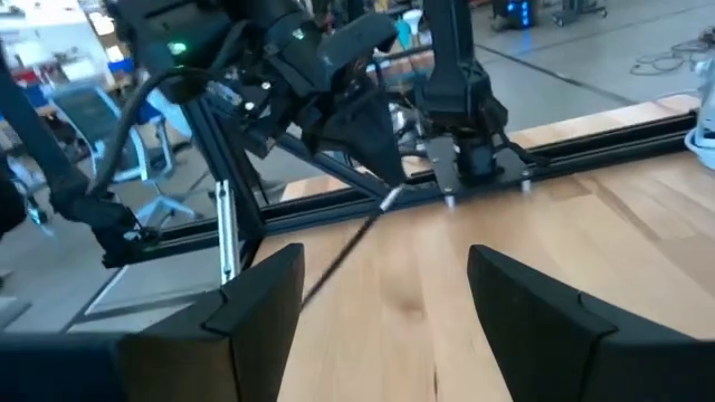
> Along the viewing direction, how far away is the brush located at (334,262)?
47.6 cm
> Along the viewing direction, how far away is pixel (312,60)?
26.1 cm
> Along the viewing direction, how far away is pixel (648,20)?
410.0 cm
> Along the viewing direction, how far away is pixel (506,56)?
438.6 cm
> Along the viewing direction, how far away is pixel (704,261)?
33.2 cm
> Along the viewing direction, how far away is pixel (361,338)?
35.7 cm
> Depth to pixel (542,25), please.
531.6 cm
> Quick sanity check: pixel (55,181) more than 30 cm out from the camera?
Yep
